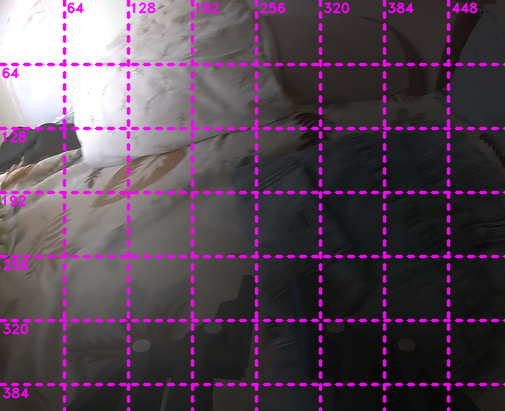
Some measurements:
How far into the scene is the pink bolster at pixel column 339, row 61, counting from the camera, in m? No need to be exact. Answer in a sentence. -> From where the picture was taken, the pink bolster at pixel column 339, row 61 is about 0.40 m away.
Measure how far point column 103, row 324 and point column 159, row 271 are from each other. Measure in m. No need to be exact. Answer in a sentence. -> Going straight from point column 103, row 324 to point column 159, row 271 covers 0.07 m.
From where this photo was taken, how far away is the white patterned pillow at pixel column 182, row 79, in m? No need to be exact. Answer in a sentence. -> The white patterned pillow at pixel column 182, row 79 has a depth from the camera of 0.30 m.
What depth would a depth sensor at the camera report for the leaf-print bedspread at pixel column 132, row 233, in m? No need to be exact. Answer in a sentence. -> The leaf-print bedspread at pixel column 132, row 233 appears at a camera distance of 0.23 m.
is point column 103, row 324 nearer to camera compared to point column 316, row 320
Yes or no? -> No
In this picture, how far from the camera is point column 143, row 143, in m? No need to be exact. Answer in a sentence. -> Seen from the camera, point column 143, row 143 lies at a depth of 0.33 m.
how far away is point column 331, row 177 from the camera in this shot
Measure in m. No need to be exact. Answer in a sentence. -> The distance between the lens and point column 331, row 177 is 0.14 m.
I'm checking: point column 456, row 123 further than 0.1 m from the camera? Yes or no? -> Yes
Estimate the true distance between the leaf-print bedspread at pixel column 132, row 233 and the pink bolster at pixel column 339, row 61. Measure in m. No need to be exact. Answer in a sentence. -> As the crow flies, the leaf-print bedspread at pixel column 132, row 233 to the pink bolster at pixel column 339, row 61 is 0.48 m.
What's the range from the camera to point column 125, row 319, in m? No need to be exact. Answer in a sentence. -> Looking through the camera, point column 125, row 319 is about 0.16 m away.
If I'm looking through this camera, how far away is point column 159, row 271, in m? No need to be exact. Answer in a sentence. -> The distance between the lens and point column 159, row 271 is 0.19 m.
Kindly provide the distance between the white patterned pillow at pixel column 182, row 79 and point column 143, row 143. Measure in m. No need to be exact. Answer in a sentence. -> The actual distance between the white patterned pillow at pixel column 182, row 79 and point column 143, row 143 is close to 0.11 m.
